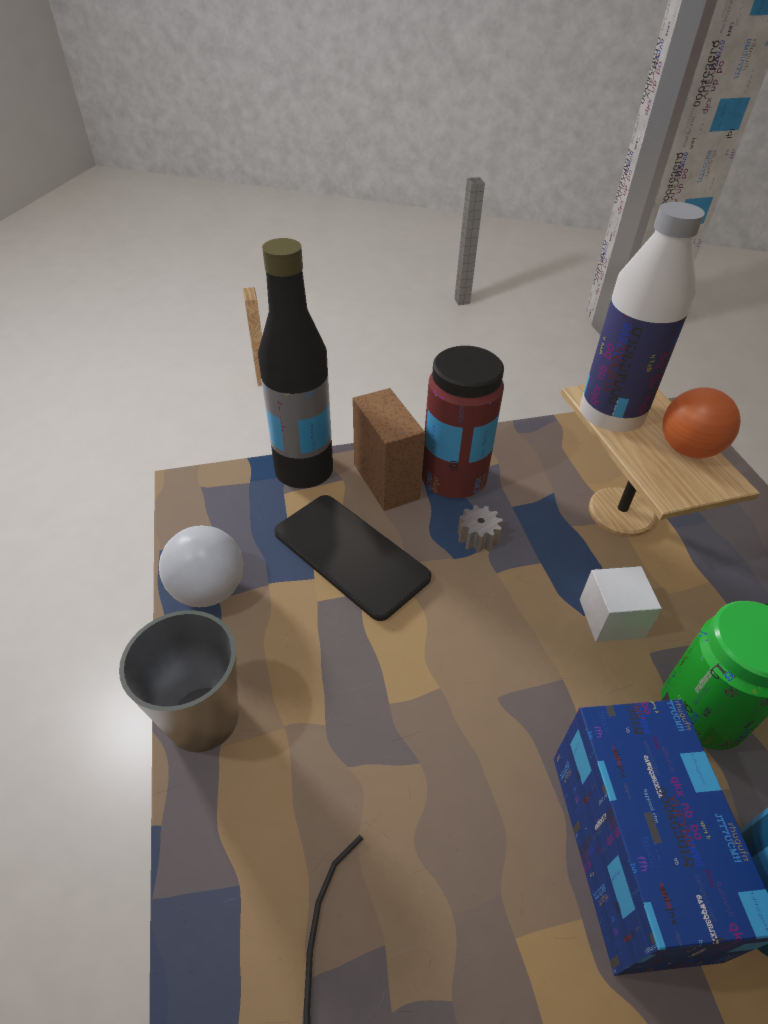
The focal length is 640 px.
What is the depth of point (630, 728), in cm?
38.9
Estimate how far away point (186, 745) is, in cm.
44.3
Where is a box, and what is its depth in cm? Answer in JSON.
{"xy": [388, 448], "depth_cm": 56.3}
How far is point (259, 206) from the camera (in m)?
3.37
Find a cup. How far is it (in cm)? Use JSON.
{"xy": [182, 675], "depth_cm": 46.9}
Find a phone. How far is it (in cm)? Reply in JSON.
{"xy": [353, 557], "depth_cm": 57.0}
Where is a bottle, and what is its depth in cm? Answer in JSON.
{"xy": [643, 322], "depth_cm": 48.1}
